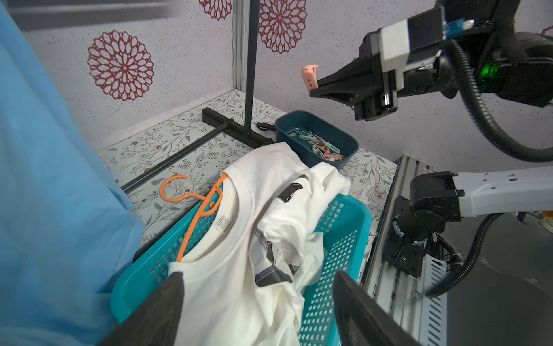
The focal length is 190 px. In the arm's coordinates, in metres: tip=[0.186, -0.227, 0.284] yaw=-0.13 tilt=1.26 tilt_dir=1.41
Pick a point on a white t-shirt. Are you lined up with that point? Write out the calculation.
White t-shirt: at (240, 239)
Spot straight below the gripper: (249, 339)
Error right in the picture ≈ -0.019 m
Error up in the picture ≈ 0.102 m
Picture right, in the arm's axes = (cos(yaw), sin(yaw)) = (cos(-0.13), sin(-0.13)) = (0.992, -0.130)
Picture up, in the arm's axes = (-sin(yaw), cos(yaw)) = (0.130, 0.992)
Move = error right · picture right + error up · picture up = -0.019 · (0.992, -0.130) + 0.102 · (0.130, 0.992) = (-0.006, 0.104) m
New position = tip + move = (0.186, -0.227) + (-0.006, 0.104) = (0.180, -0.123) m
Length of the move = √((-0.006)² + 0.104²) = 0.104 m
Lined up (within 0.02 m)? 0.104 ≥ 0.02, so no
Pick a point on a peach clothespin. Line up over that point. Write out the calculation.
Peach clothespin: at (310, 76)
Spot straight below the gripper: (249, 339)
Error right in the picture ≈ 0.057 m
Error up in the picture ≈ 0.216 m
Picture right, in the arm's axes = (cos(yaw), sin(yaw)) = (cos(-0.13), sin(-0.13)) = (0.992, -0.130)
Picture up, in the arm's axes = (-sin(yaw), cos(yaw)) = (0.130, 0.992)
Move = error right · picture right + error up · picture up = 0.057 · (0.992, -0.130) + 0.216 · (0.130, 0.992) = (0.085, 0.207) m
New position = tip + move = (0.186, -0.227) + (0.085, 0.207) = (0.271, -0.020) m
Length of the move = √(0.085² + 0.207²) = 0.224 m
Lined up to begin with (within 0.02 m)? 0.224 ≥ 0.02, so no
